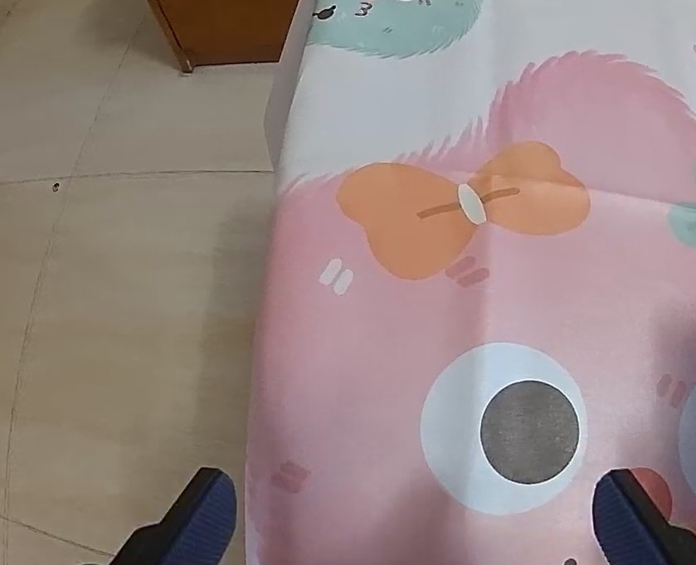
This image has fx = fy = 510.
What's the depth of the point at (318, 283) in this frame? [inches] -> 8.5 inches.
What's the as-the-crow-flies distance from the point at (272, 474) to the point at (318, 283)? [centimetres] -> 8.1 centimetres.
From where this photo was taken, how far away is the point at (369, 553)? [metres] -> 0.177 metres.
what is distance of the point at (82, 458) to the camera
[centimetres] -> 86.7 centimetres.
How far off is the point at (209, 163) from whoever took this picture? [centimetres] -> 104.0 centimetres.
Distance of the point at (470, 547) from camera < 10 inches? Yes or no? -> Yes.
